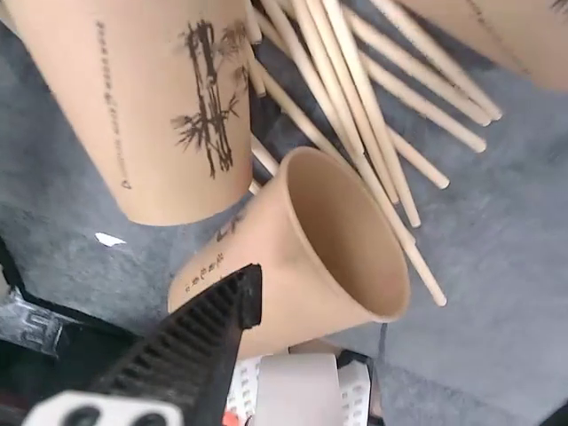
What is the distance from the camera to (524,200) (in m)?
0.197

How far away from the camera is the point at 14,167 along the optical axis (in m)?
0.196

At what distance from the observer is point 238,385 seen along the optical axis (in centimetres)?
23.8

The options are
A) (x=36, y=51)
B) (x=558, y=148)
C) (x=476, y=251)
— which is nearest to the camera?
(x=36, y=51)

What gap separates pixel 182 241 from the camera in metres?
0.212

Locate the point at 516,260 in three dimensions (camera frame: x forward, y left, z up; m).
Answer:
(0.212, -0.124, -0.027)

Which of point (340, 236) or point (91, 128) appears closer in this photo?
point (91, 128)

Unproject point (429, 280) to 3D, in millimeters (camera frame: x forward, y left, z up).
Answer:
(212, -79, -38)

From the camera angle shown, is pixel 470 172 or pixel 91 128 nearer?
pixel 91 128

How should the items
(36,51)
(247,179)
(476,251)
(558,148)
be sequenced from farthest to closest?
(476,251), (558,148), (247,179), (36,51)

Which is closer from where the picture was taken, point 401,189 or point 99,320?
point 401,189

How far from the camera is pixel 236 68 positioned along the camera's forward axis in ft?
0.410

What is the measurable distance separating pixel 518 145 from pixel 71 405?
0.643 ft

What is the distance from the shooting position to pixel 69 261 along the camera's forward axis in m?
0.221

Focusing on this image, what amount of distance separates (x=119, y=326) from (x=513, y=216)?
22.5cm

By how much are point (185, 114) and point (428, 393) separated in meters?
0.236

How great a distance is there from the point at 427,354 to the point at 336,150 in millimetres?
141

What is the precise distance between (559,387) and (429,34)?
0.234m

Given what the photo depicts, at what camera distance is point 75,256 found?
0.719 feet

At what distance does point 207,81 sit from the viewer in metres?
0.118

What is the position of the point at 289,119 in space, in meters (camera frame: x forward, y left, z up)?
(0.182, -0.005, 0.040)

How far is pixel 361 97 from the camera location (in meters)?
0.174

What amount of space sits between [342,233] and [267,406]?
96 mm
